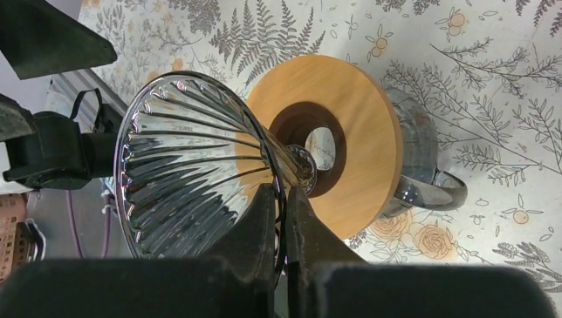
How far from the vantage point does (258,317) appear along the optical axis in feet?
0.17

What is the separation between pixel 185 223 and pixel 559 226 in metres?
0.24

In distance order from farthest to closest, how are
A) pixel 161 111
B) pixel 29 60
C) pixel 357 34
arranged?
pixel 357 34
pixel 29 60
pixel 161 111

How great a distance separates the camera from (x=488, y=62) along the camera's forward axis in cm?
26.6

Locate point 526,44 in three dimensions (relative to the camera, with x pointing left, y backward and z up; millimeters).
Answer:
(-168, -251, 78)

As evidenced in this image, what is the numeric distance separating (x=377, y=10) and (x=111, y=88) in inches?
17.16

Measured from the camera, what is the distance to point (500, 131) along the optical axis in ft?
0.87

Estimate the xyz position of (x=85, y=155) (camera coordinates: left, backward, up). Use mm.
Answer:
(244, -471, 5)

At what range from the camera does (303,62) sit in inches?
9.30

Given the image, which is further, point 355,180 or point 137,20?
point 137,20

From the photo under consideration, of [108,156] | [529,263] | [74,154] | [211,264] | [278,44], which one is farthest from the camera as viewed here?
[108,156]

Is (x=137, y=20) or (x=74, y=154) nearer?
(x=74, y=154)

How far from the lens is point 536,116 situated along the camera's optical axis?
0.823ft

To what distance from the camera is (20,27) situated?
222mm

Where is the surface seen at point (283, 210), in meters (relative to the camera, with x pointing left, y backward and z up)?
(-0.001, -0.122, -0.016)

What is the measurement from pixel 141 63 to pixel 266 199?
1.552 ft

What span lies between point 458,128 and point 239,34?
0.25m

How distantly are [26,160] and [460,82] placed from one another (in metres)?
0.45

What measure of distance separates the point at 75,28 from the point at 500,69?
280mm

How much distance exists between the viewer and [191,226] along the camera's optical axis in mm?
198

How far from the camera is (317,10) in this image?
0.35 meters

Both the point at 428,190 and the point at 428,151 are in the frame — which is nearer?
the point at 428,190

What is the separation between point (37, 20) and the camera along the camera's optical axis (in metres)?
0.22
